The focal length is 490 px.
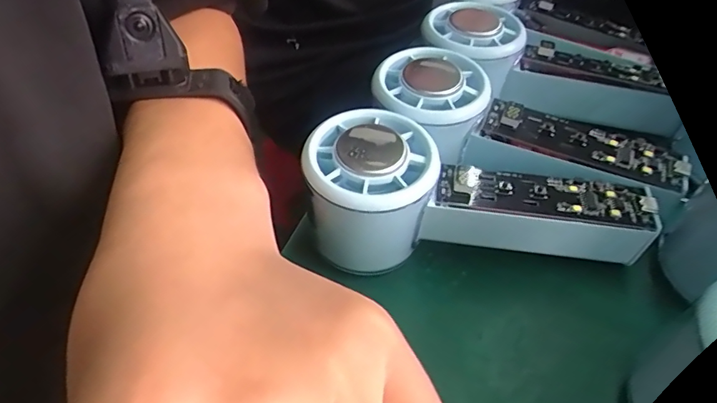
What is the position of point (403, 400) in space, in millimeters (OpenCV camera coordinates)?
(11, 50, 123)

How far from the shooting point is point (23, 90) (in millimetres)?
175

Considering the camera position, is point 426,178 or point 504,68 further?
point 504,68

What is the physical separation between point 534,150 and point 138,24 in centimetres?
18.5

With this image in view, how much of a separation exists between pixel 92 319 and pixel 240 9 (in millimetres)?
282

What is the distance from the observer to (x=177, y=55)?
0.210 metres

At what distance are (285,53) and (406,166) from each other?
0.464 m

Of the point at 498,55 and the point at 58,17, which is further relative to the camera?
the point at 498,55

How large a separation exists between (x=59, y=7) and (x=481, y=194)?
18.2cm

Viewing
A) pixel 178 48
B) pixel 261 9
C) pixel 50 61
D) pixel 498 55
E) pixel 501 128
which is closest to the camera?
pixel 50 61

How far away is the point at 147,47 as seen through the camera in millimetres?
203

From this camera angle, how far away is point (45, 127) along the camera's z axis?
18.4cm

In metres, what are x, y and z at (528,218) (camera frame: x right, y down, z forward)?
(0.073, 0.007, 0.212)

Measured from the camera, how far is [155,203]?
0.161 m

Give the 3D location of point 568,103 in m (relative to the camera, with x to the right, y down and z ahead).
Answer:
(0.133, -0.062, 0.310)

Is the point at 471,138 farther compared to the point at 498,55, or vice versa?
the point at 498,55

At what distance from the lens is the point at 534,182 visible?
0.219 meters

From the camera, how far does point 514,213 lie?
212mm

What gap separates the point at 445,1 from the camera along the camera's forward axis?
29.8cm

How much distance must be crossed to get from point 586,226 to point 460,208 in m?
0.055

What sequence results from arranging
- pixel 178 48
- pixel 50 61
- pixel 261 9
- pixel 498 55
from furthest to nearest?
pixel 261 9, pixel 498 55, pixel 178 48, pixel 50 61

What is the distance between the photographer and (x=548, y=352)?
0.693 feet
